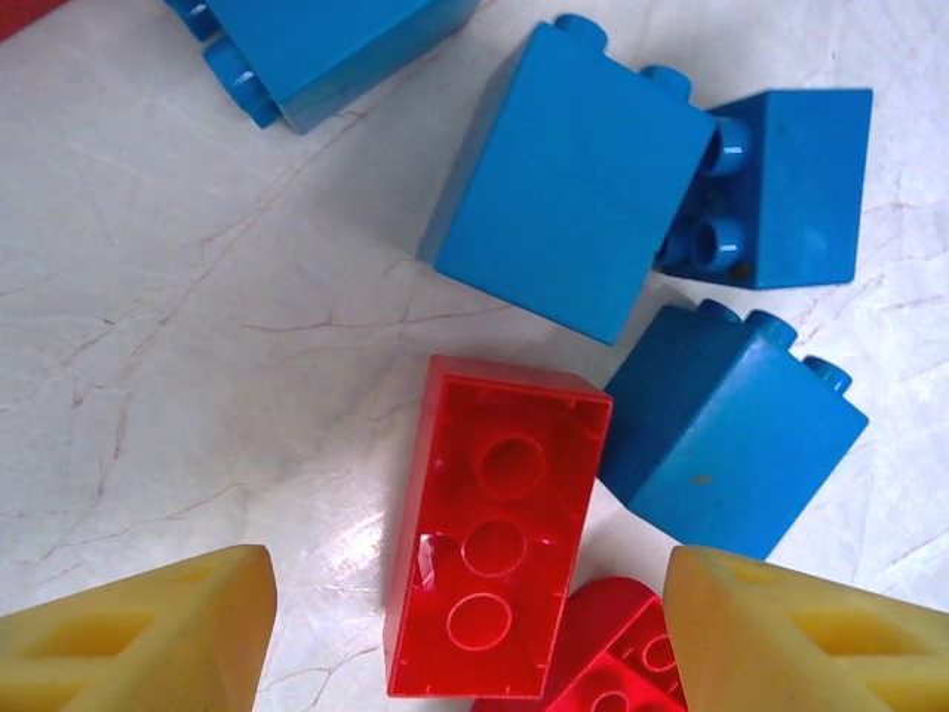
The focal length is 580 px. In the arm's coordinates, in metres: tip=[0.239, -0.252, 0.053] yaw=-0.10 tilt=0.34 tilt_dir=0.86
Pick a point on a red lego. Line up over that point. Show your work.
Red lego: pixel (497, 527)
Where the gripper would land: (453, 533)
Gap right in the image ≈ 0.008 m
Gap up in the image ≈ 0.000 m
Image right, in the arm's axes = (cos(yaw), sin(yaw)) = (cos(-0.10), sin(-0.10)) = (0.995, -0.100)
Image up, in the arm's axes = (-sin(yaw), cos(yaw)) = (0.100, 0.995)
Move = gap right × image right + gap up × image up = 0.008 × (0.995, -0.100) + 0.000 × (0.100, 0.995) = (0.008, -0.001) m
Goal = tip + move = (0.239, -0.252) + (0.008, -0.001) = (0.247, -0.253) m
Length of the move = √(0.008² + (-0.001)²) = 0.008 m
Lined up to begin with (within 0.02 m)? 0.008 < 0.02, so yes
